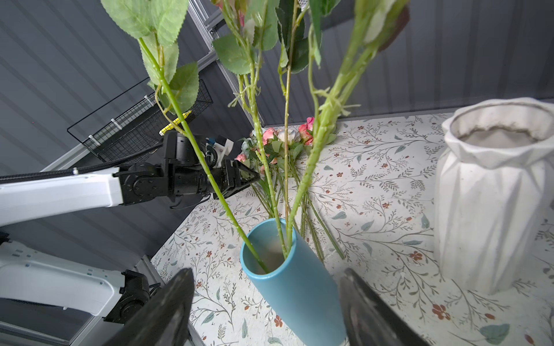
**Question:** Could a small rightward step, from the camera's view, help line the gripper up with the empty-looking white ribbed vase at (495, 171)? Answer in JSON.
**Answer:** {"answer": "yes"}

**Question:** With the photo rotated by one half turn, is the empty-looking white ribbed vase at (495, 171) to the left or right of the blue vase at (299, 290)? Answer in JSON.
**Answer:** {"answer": "left"}

